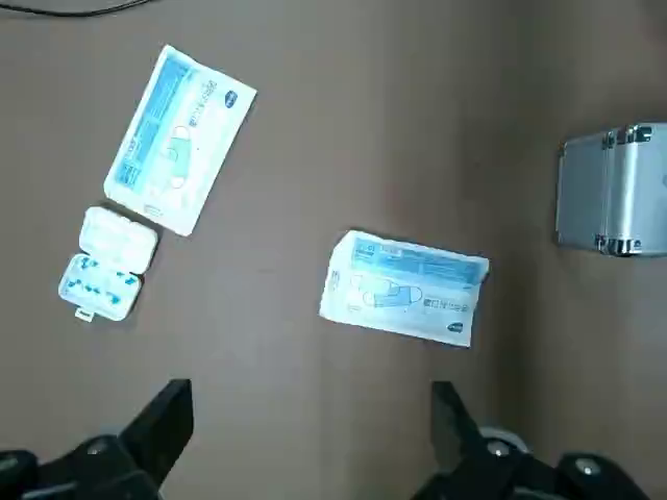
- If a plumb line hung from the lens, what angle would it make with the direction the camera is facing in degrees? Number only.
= 6
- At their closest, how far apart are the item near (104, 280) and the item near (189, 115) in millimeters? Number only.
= 13
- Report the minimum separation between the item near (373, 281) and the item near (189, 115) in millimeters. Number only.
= 208
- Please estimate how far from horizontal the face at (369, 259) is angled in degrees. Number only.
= 0
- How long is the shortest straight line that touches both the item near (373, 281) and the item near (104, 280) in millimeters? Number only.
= 264
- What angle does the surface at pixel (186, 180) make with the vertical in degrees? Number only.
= 87
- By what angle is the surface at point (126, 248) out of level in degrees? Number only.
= 3
